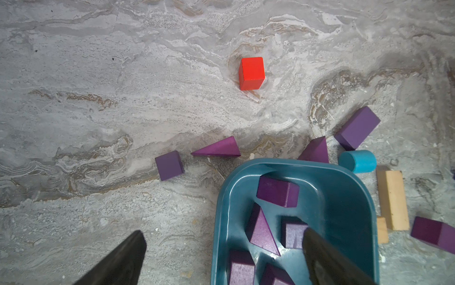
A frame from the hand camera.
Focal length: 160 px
Input: Taking the purple cube at column 170, row 165 as reference, does the teal storage bin at column 344, row 170 lie to the right or left of it in the picture?
Output: right
Input: Picture the gripper moving 20cm forward the way it points: would its fingertips end up past the purple cube at column 170, row 165?
Output: yes
